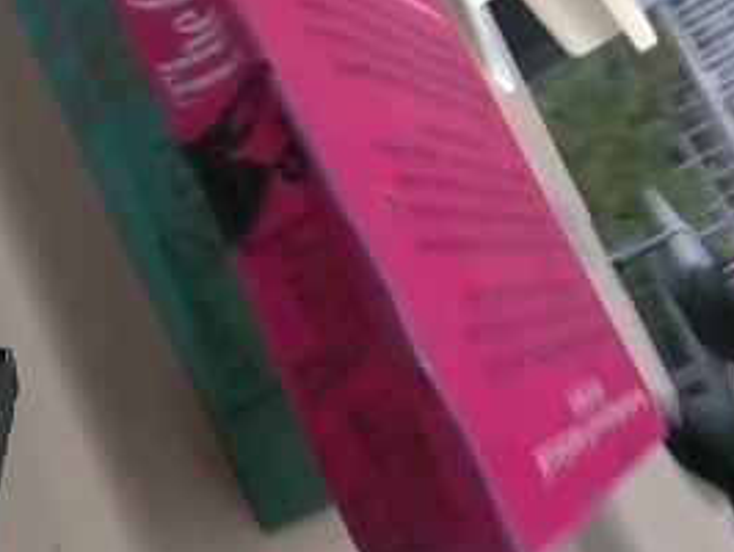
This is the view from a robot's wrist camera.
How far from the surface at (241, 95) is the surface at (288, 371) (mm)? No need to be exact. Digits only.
52
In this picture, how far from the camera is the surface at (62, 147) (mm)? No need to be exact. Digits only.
232
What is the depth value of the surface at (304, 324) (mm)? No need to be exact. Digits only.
197
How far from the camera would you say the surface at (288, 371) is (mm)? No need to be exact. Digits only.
198
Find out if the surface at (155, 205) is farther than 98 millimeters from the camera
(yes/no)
yes
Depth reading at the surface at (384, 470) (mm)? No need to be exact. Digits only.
190
